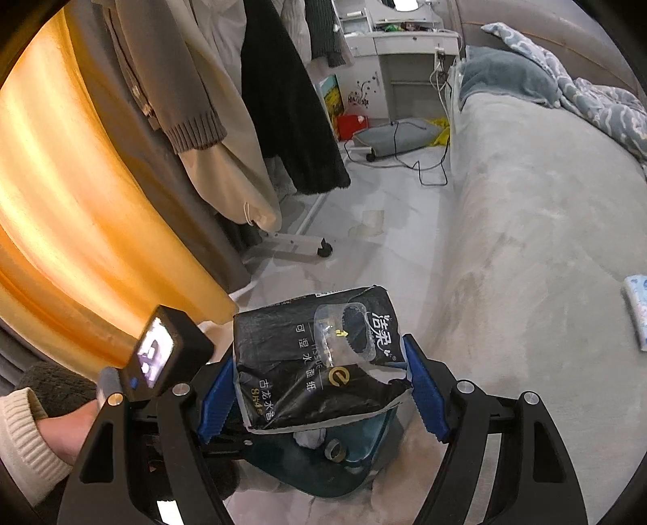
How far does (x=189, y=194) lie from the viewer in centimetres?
52.0

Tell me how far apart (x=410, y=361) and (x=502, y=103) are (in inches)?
28.80

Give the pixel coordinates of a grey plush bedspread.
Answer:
(538, 250)

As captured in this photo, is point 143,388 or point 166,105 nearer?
point 143,388

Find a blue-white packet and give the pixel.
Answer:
(639, 315)

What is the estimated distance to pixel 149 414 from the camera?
0.198 feet

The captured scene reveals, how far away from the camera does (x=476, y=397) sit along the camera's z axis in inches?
2.50

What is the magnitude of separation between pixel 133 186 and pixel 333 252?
2.066 feet

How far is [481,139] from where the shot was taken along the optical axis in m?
0.366

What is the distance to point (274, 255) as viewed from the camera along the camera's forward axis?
892 mm

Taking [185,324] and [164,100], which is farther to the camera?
[164,100]

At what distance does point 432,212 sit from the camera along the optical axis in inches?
32.85

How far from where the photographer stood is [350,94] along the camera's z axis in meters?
1.264

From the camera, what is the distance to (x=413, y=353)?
0.311 feet

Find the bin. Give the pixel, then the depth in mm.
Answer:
(364, 456), 427 mm

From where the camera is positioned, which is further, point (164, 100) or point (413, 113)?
point (413, 113)

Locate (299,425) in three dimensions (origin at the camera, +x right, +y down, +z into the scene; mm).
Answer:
(-9, 59, 82)

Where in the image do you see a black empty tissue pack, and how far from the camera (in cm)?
(316, 360), 9.4 cm

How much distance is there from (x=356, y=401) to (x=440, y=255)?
724 millimetres

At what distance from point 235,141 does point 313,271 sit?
1.606 ft

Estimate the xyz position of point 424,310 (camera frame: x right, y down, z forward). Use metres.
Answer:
(0.270, 0.103, 0.622)
